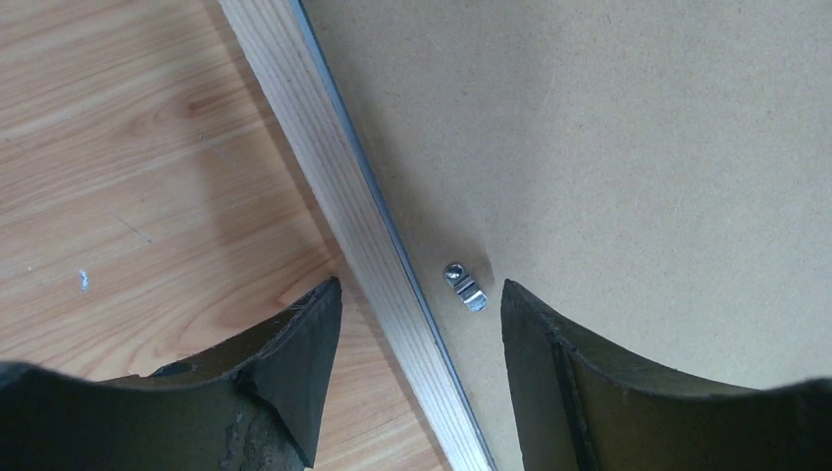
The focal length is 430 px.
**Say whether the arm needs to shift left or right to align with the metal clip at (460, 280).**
Right.

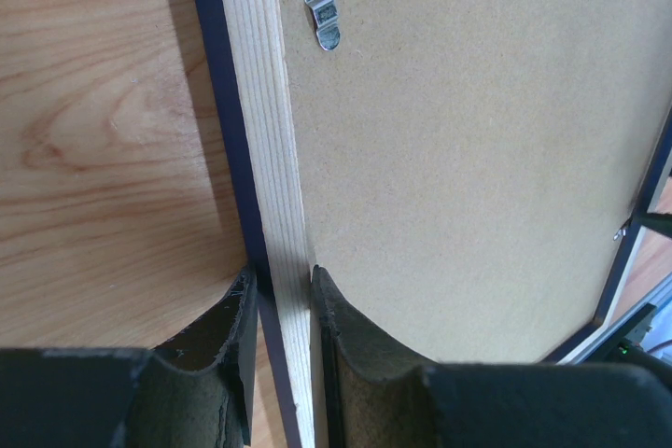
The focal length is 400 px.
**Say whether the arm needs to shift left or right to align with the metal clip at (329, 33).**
Right.

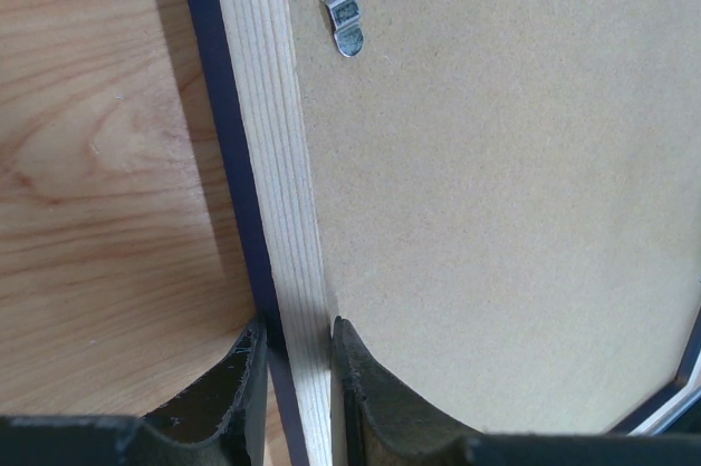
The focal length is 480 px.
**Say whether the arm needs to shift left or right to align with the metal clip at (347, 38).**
Right.

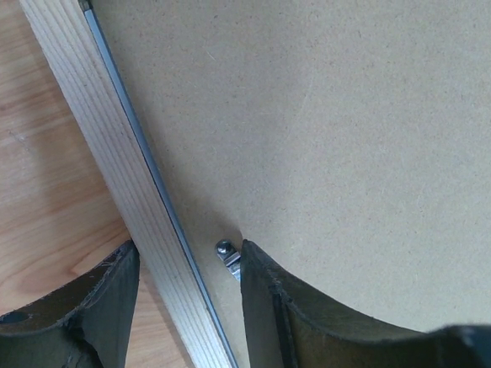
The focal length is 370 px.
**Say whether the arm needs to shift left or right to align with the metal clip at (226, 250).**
Right.

